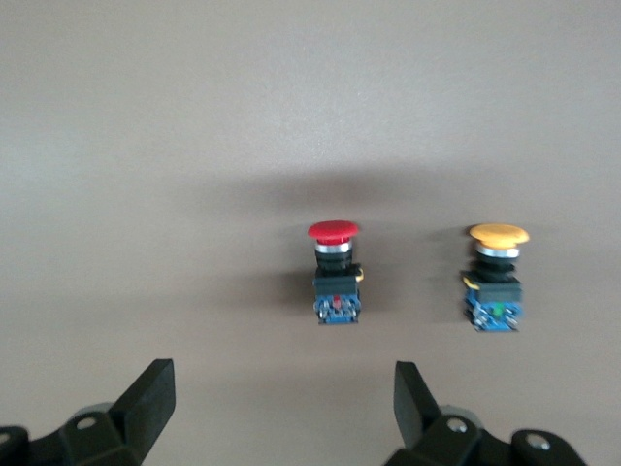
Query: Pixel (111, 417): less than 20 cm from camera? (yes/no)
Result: yes
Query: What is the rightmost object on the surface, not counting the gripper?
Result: A push button with a yellow cap
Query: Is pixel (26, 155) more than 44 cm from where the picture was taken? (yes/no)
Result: no
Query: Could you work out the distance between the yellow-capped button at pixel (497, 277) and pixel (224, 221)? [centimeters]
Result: approx. 22.0 cm
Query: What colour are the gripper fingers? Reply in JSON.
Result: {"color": "black"}
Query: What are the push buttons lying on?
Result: The push buttons are lying on a plain, light greyish surface.
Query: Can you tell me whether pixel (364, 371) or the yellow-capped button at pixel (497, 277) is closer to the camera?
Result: the yellow-capped button at pixel (497, 277)
